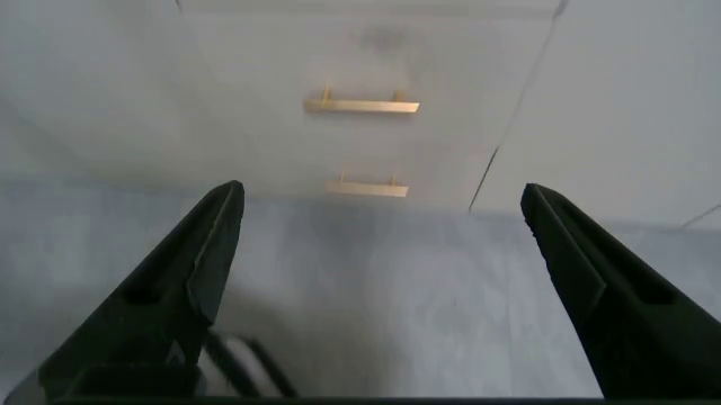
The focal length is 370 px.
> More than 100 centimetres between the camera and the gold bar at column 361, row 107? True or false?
false
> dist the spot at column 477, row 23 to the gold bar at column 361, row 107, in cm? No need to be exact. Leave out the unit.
18
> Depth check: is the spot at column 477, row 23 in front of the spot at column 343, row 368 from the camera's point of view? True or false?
true
